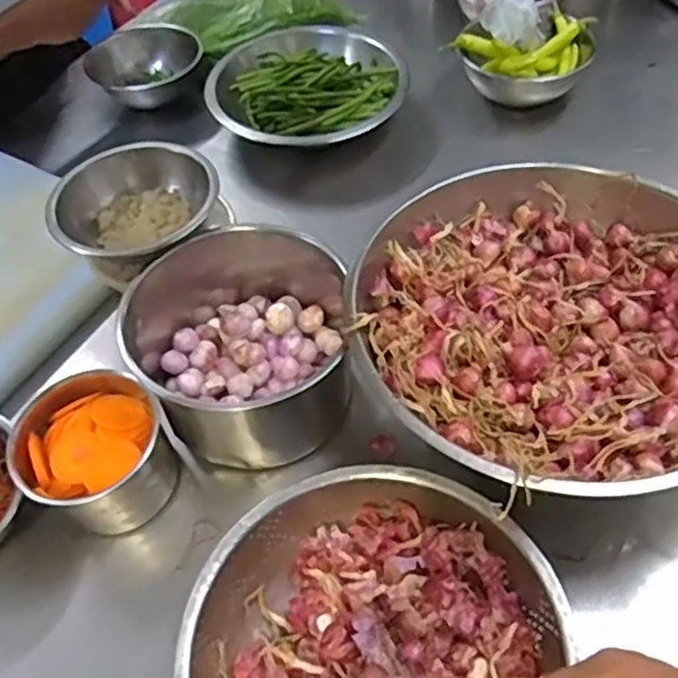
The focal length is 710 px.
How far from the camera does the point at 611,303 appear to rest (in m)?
0.60

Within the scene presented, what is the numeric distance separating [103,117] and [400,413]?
73.3cm

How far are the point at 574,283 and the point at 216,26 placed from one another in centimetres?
66.9

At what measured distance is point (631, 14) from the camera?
1156mm

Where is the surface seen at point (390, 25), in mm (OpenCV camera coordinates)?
(95, -578, 1301)

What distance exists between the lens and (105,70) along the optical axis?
985 millimetres

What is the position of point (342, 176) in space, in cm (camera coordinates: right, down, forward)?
(0.4, -22.0, 95.9)

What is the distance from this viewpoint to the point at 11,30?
0.88 metres

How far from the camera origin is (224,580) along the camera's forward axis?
0.51 m

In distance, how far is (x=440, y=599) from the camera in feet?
1.57

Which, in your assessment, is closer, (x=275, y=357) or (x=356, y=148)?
(x=275, y=357)

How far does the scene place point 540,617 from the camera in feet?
1.55

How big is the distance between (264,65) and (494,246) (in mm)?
460

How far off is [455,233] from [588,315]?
0.14m

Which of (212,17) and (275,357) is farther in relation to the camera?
(212,17)

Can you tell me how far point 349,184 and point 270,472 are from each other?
0.47 metres

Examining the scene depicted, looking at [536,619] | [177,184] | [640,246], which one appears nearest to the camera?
[536,619]

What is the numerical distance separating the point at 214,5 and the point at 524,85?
452mm

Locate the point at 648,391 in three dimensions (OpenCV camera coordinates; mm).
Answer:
(236, 40, 537)

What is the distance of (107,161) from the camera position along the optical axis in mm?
669

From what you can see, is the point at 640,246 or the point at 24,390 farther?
the point at 24,390

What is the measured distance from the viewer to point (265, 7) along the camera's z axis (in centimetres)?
100.2

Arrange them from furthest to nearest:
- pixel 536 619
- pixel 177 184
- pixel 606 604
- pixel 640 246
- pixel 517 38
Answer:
pixel 517 38 > pixel 177 184 > pixel 640 246 > pixel 606 604 > pixel 536 619
